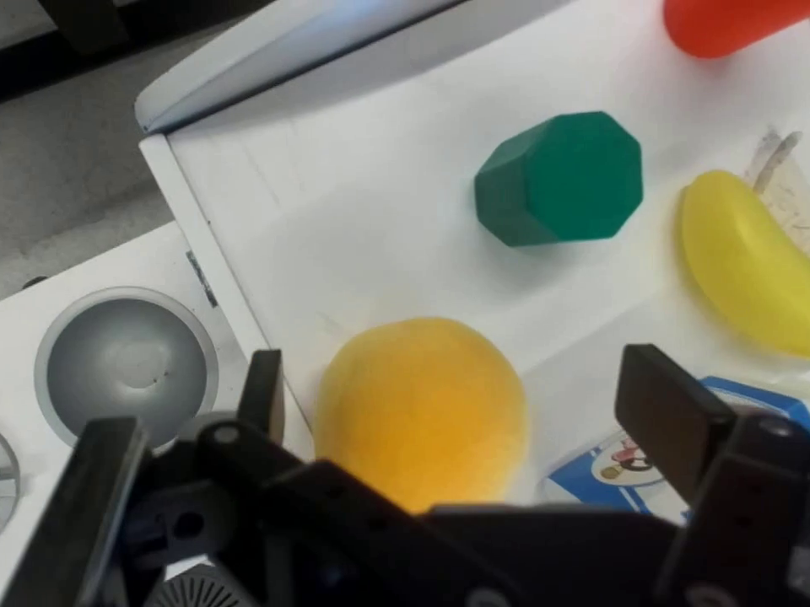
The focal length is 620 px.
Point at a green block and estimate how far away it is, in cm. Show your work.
Position in the image: (584, 179)
Endpoints: (473, 187), (642, 171)
Apparent span = √((642 - 473)² + (187 - 171)²) = 170 px
Physical span ≈ 5.3 cm
Distance = focal length × physical span / apparent span = 620 × 5.3 / 170 = 19.3 cm
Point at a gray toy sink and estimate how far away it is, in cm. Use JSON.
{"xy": [126, 358], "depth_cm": 61.6}
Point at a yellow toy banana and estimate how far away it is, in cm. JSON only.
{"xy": [769, 270], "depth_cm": 21.2}
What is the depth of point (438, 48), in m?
0.216
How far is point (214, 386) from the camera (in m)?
0.586
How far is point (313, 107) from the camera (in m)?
0.211
